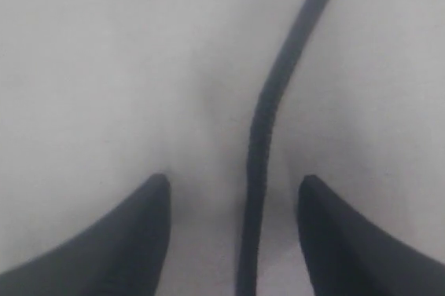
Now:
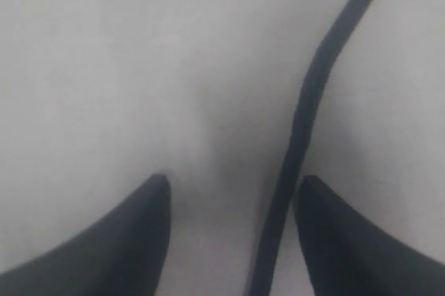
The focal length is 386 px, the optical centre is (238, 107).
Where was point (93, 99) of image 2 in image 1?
[97, 95]
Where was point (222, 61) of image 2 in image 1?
[227, 57]
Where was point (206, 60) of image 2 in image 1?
[210, 56]
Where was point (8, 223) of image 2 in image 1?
[12, 219]
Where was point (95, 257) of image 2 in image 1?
on the gripper
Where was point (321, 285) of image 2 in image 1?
on the gripper
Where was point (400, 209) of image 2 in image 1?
[404, 204]
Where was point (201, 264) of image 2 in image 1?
[206, 260]
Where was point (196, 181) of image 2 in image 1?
[201, 177]
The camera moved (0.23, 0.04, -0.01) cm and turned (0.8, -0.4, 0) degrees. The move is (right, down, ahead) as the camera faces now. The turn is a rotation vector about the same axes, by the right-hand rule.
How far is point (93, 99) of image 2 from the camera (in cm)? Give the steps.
Same point in image 1: (97, 95)
Lens distortion: small
Corrected for the turn = (97, 95) rotated by (-0.8, 0.4, 0) degrees = (100, 100)
Parallax in x = 100 - 93 = 7 px, too small to triangulate
Depth ≈ 12.5 cm
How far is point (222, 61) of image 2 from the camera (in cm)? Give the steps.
Same point in image 1: (227, 57)
Lens distortion: small
Corrected for the turn = (227, 57) rotated by (-0.8, 0.4, 0) degrees = (230, 62)
Parallax in x = 230 - 222 = 8 px, too small to triangulate
Depth ≈ 12.6 cm
